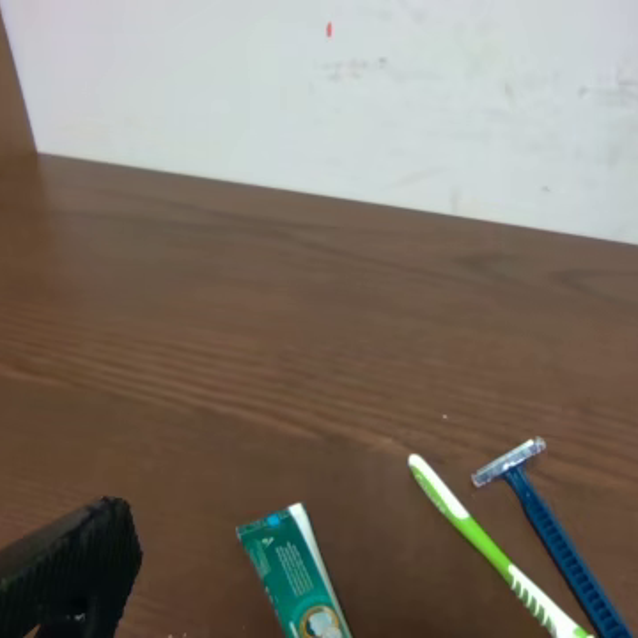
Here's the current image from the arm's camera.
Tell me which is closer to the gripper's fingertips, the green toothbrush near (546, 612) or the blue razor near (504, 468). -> green toothbrush
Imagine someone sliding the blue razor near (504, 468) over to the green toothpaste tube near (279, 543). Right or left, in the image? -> left
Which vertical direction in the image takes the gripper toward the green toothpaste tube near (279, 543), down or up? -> down
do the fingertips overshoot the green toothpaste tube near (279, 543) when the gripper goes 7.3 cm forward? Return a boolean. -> False
